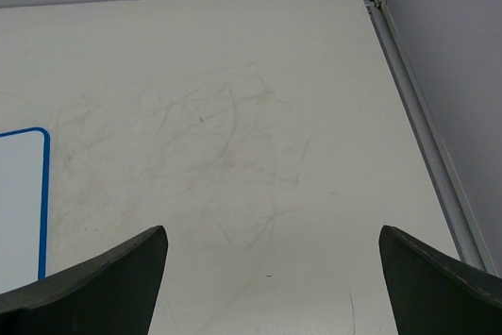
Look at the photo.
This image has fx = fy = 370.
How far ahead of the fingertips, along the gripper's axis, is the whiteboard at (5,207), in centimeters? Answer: Looks like 18.7cm.
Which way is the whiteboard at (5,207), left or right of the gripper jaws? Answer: My answer: left.
